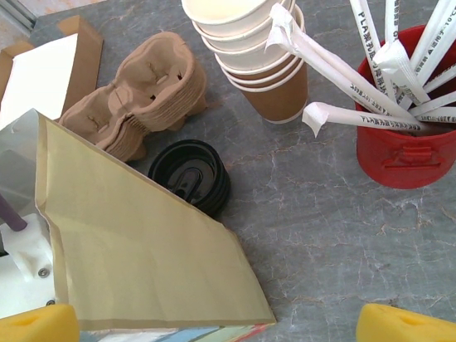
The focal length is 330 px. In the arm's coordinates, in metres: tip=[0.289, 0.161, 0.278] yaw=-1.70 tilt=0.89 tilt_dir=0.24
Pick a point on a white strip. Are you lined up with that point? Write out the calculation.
White strip: pixel (317, 114)
Spot straight below the gripper: (325, 317)
Error right in the image ≈ 0.029 m, after correcting for the viewing angle (in raw pixels, the point is left of the landing spot)
Error up in the image ≈ 0.112 m
Image right, in the arm's axes = (cos(yaw), sin(yaw)) = (cos(-1.70), sin(-1.70)) = (-0.129, -0.992)
Image up, in the arm's axes = (-sin(yaw), cos(yaw)) = (0.992, -0.129)
Move = error right × image right + error up × image up = 0.029 × (-0.129, -0.992) + 0.112 × (0.992, -0.129) = (0.107, -0.043) m
Goal = tip + move = (0.289, 0.161) + (0.107, -0.043) = (0.396, 0.118) m
Distance to move = √(0.107² + (-0.043)²) = 0.115 m
Lined up (within 0.02 m)? 0.115 ≥ 0.02, so no
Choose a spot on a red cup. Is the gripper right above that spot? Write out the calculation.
Red cup: pixel (399, 161)
Spot straight below the gripper: (325, 317)
Error right in the image ≈ 0.080 m
Error up in the image ≈ 0.117 m
Image right, in the arm's axes = (cos(yaw), sin(yaw)) = (cos(-1.70), sin(-1.70)) = (-0.129, -0.992)
Image up, in the arm's axes = (-sin(yaw), cos(yaw)) = (0.992, -0.129)
Move = error right × image right + error up × image up = 0.080 × (-0.129, -0.992) + 0.117 × (0.992, -0.129) = (0.106, -0.094) m
Goal = tip + move = (0.289, 0.161) + (0.106, -0.094) = (0.395, 0.067) m
Distance to move = √(0.106² + (-0.094)²) = 0.142 m
Lined up (within 0.02 m)? 0.142 ≥ 0.02, so no
